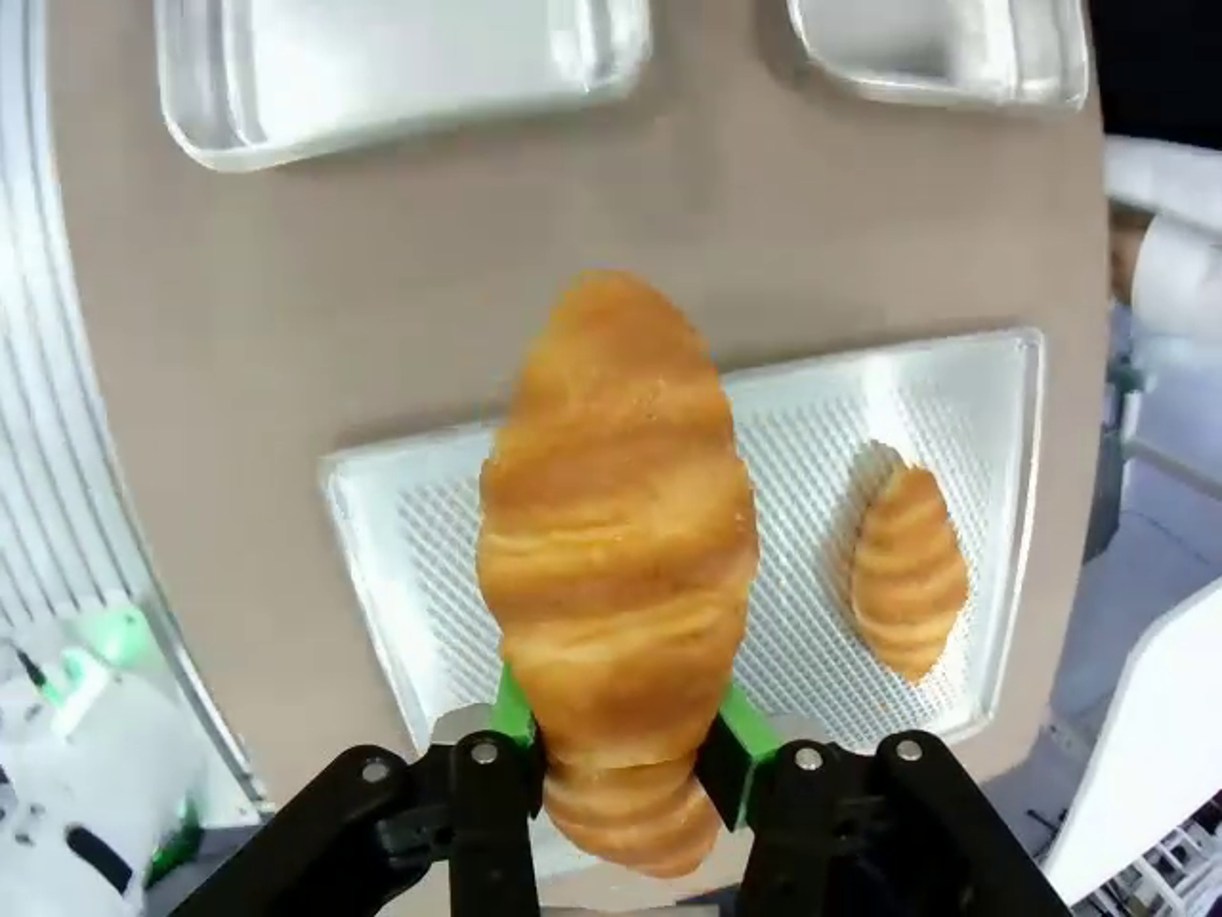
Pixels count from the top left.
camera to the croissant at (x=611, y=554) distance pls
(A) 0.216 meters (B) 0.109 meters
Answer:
(B) 0.109 meters
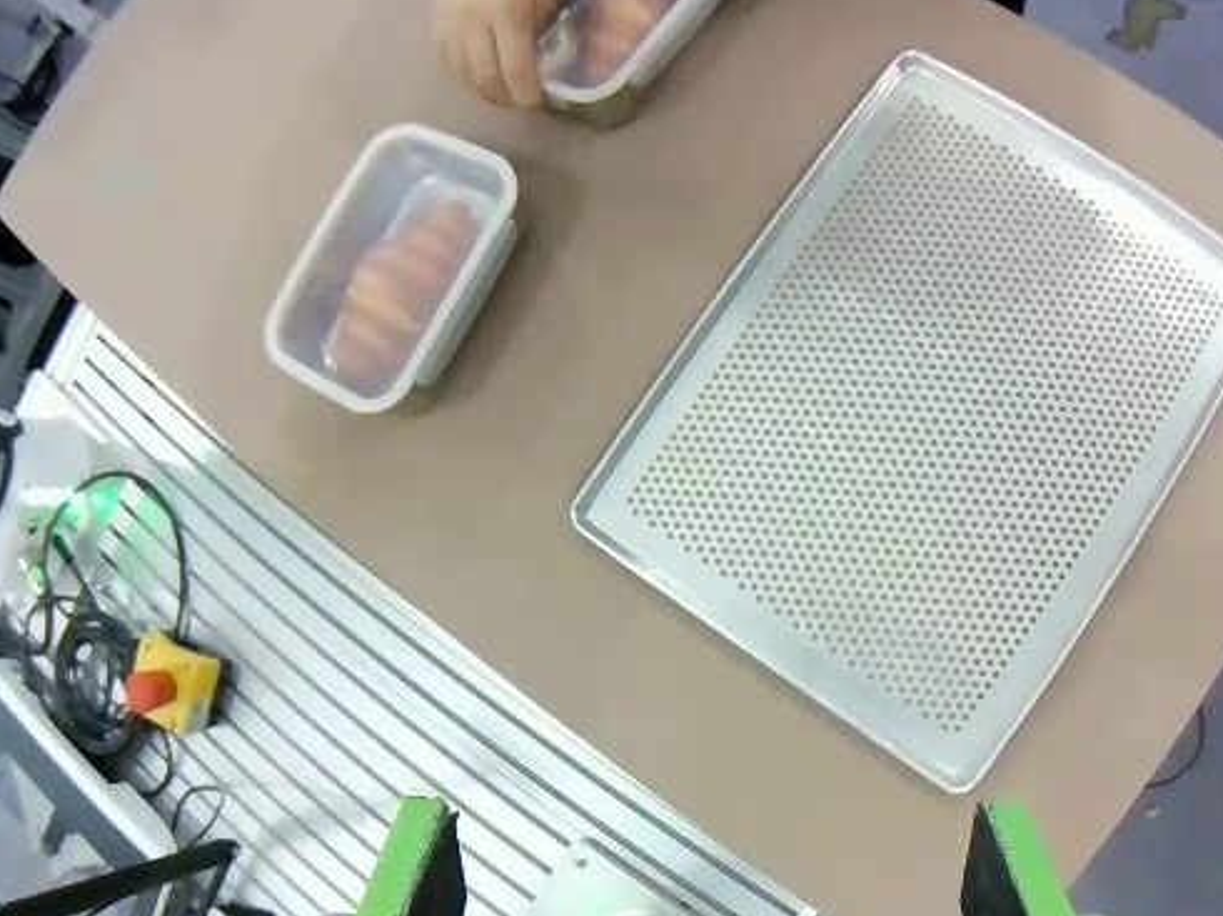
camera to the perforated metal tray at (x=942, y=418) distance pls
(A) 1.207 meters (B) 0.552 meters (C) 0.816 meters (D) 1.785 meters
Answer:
(B) 0.552 meters
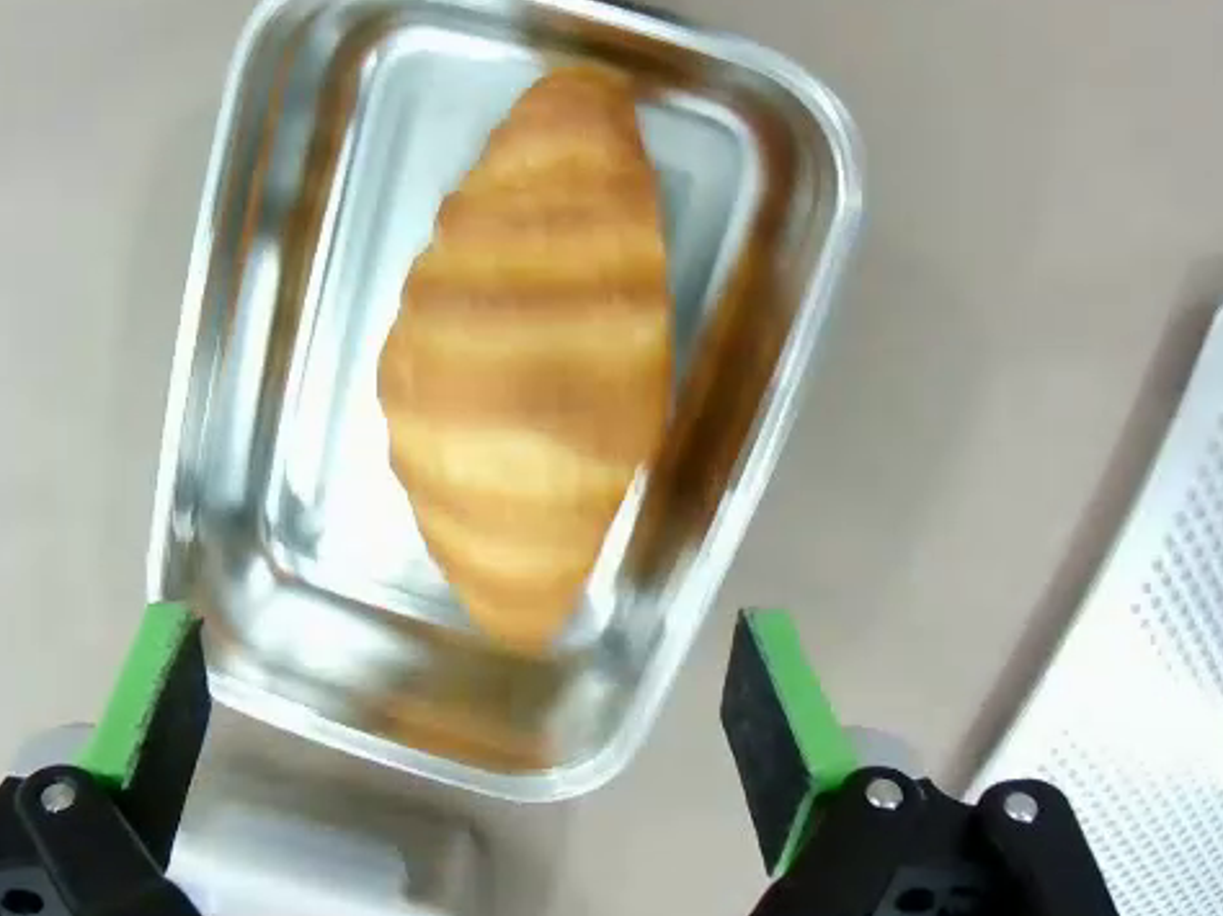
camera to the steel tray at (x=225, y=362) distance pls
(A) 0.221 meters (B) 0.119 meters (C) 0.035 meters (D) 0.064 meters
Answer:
(A) 0.221 meters
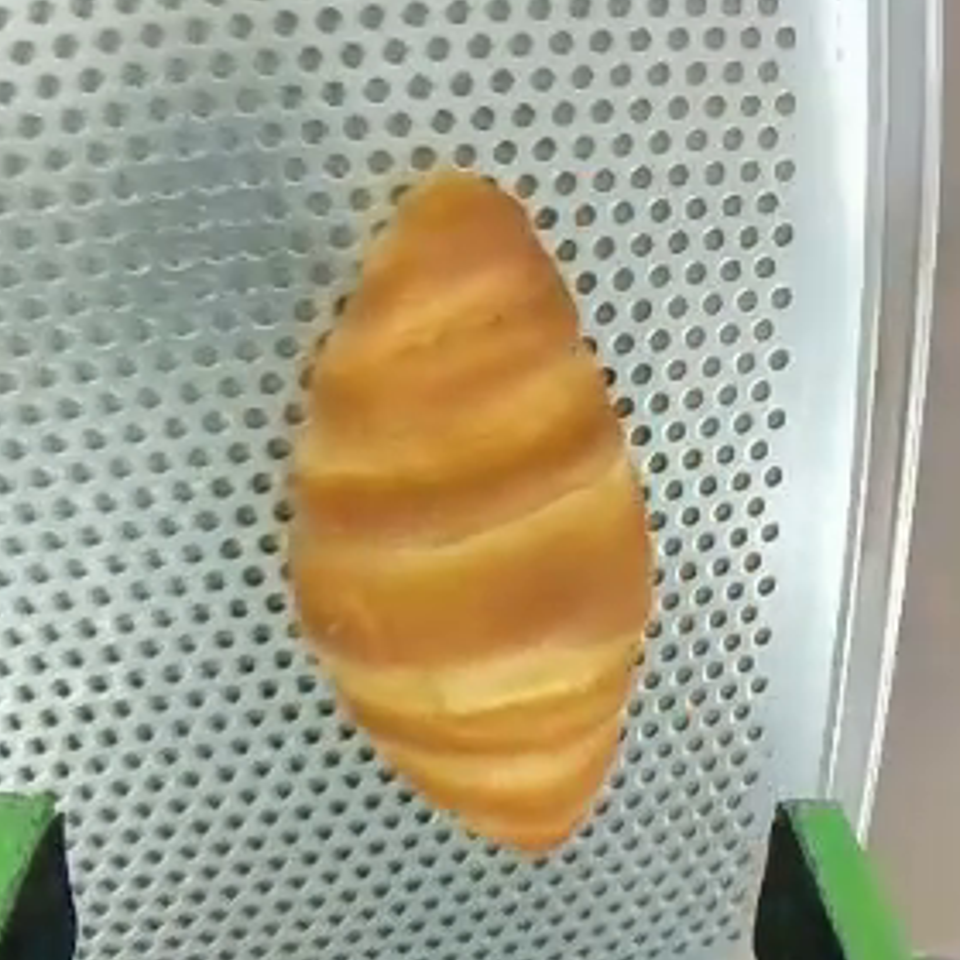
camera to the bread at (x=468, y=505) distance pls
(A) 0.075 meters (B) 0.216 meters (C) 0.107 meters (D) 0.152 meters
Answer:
(B) 0.216 meters
